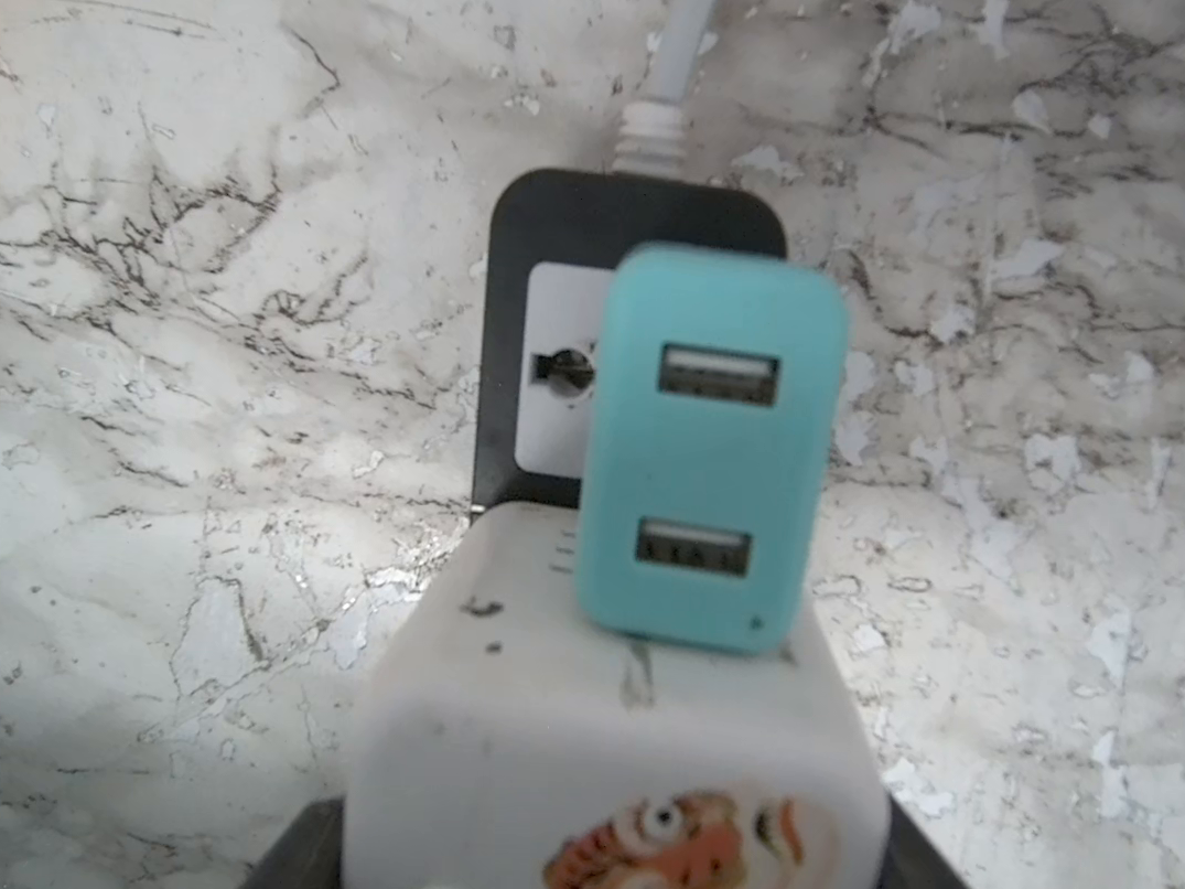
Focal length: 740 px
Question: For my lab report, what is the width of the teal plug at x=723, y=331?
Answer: 26mm

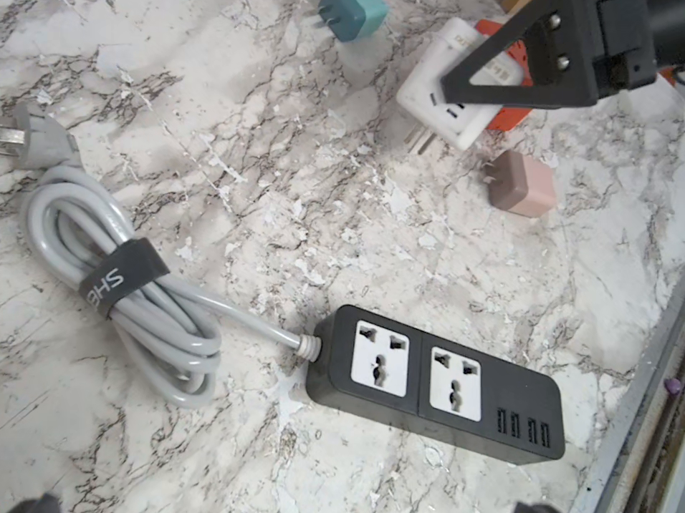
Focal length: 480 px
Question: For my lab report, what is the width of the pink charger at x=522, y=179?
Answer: 50mm

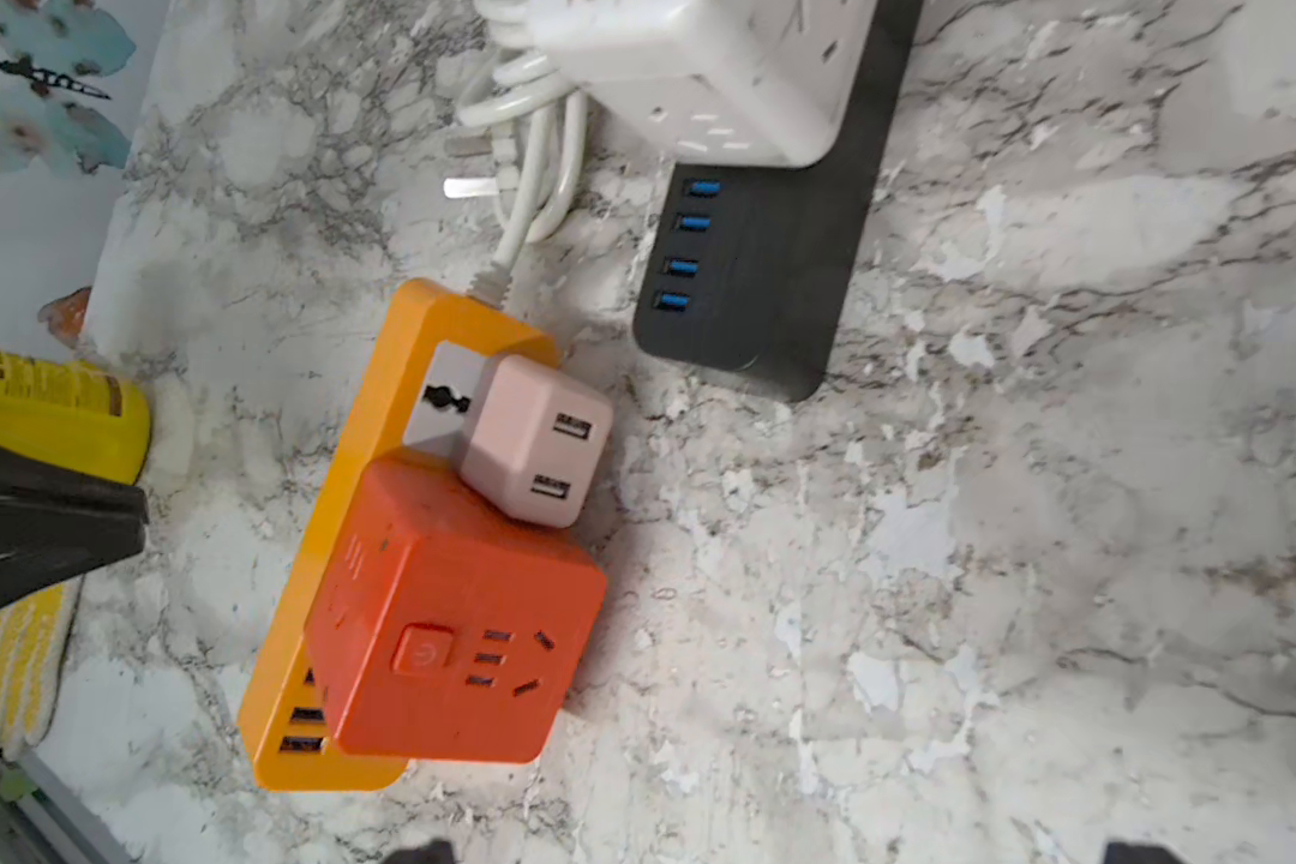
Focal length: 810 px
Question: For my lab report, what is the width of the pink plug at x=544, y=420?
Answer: 42mm

